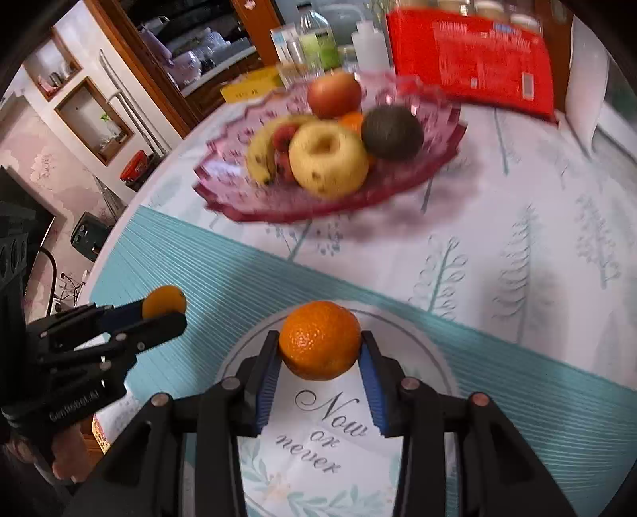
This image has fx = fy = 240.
**Question:** To check whether a tray fits between them, you run a ruler from the banana toward the dark avocado. Which way in the picture does it point, right or left?
**Answer:** right

**Question:** If the items were numbered upward starting from the bottom of the picture, which of the orange at (x=319, y=338) or the banana gets the smaller number?
**Answer:** the orange

**Question:** Which wording, closer to or farther from, turns 'the orange at (x=319, y=338) is ___ the lens than the banana' into an incorrect statement?
**Answer:** farther from

**Question:** If a cord tied at the lens exactly reached the orange at (x=319, y=338), would it be too short for the banana?
**Answer:** yes

**Question:** If pixel rows were numbered from the bottom of the photo upward, which of the dark avocado or the orange at (x=319, y=338) would sit on a lower-numbered row?
**Answer:** the orange

**Question:** Numbering the items starting from the image's right edge, which gets number 1, the banana or the dark avocado?
**Answer:** the dark avocado

